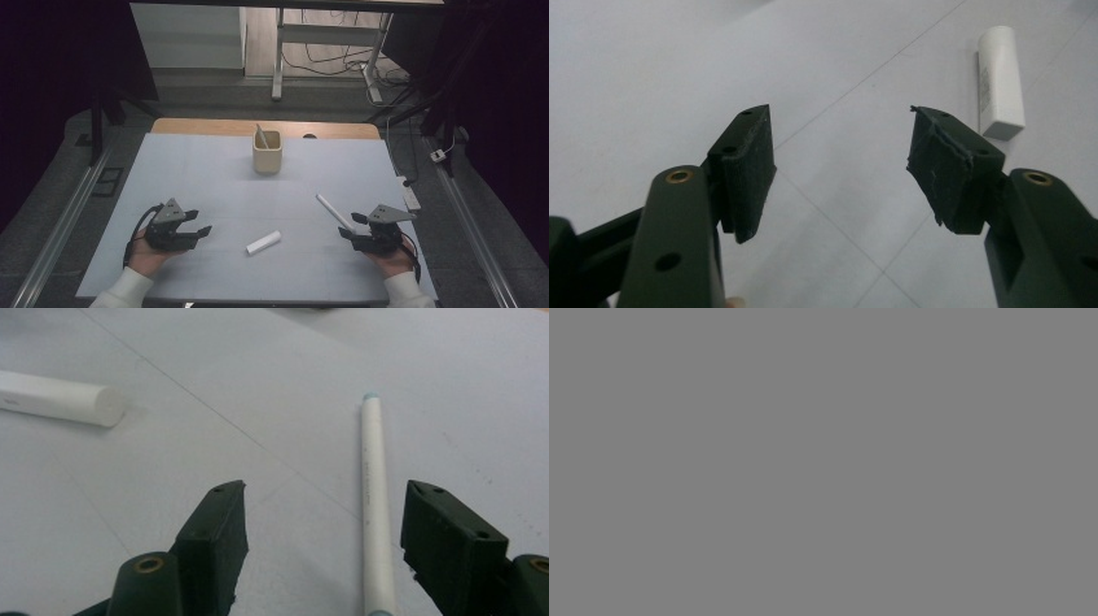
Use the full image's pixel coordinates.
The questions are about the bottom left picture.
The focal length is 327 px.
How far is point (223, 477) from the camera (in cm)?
18.3
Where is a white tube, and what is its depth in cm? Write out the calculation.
Pixel: (49, 396)
Opposite edges: (49, 416), (54, 379)
Span in pixels = sqrt((54 - 49)**2 + (416 - 379)**2) = 37 px
Physical span ~ 2.3 cm
Depth = focal length * physical span / span in pixels = 327 * 2.3 / 37 = 20.3 cm
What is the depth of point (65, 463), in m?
0.190
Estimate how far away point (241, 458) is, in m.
0.192
